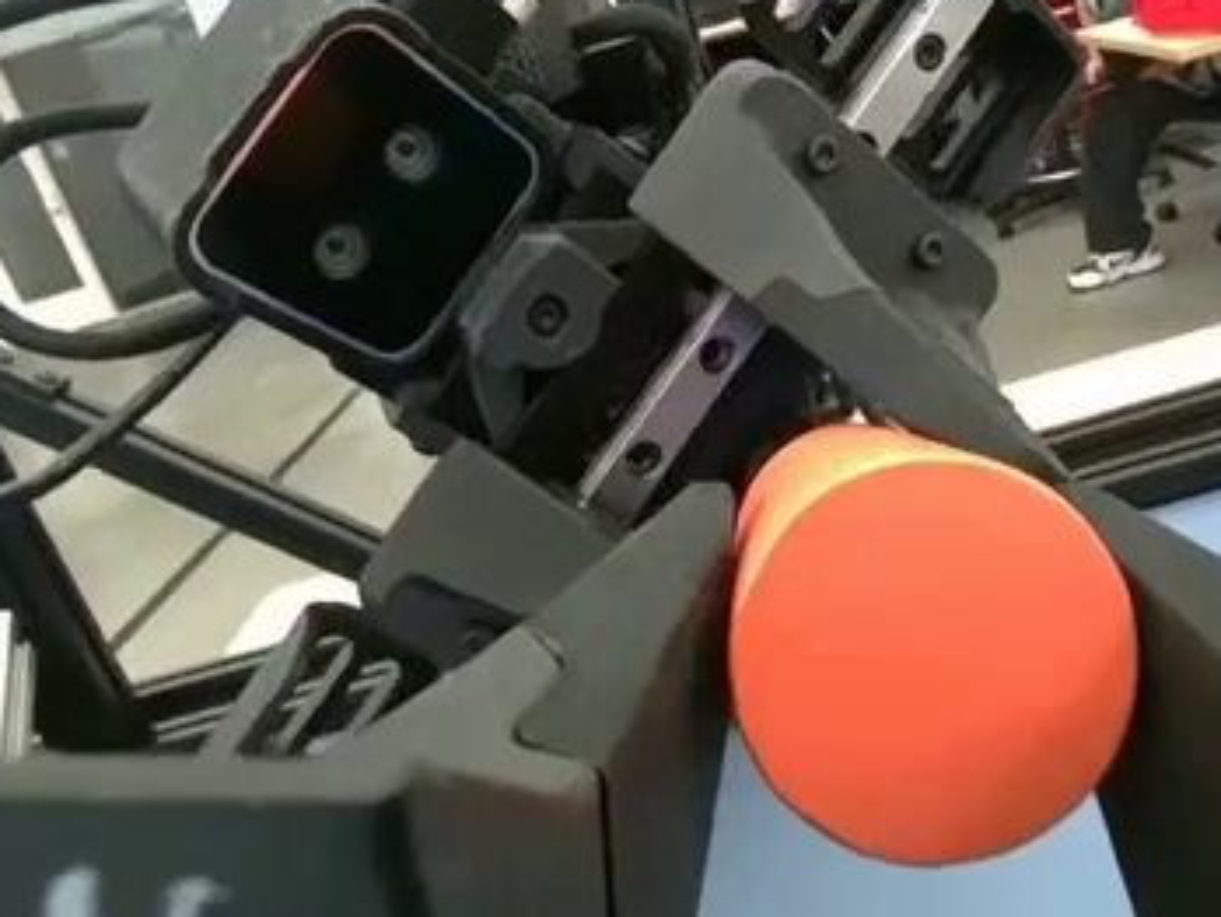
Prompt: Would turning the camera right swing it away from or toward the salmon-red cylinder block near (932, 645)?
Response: Toward.

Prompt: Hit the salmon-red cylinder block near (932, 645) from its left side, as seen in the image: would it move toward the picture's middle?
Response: No.

